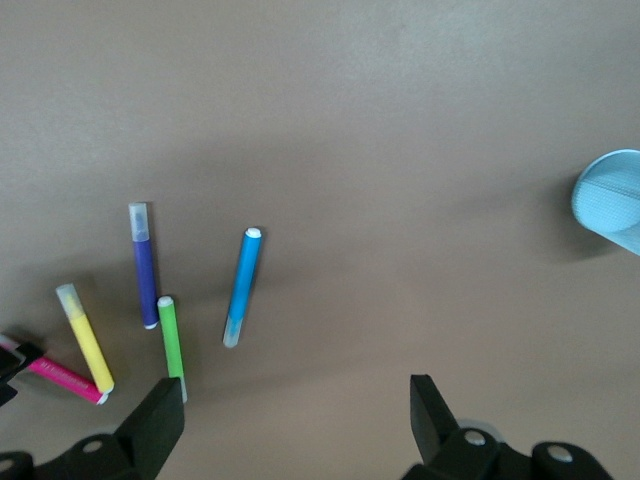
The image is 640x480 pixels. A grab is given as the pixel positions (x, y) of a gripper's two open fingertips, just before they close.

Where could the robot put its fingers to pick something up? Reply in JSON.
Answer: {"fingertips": [[222, 281], [260, 289]]}

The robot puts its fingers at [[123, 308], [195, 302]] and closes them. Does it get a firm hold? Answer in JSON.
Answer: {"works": true}

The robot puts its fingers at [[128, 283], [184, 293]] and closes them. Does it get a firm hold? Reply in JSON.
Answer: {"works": true}

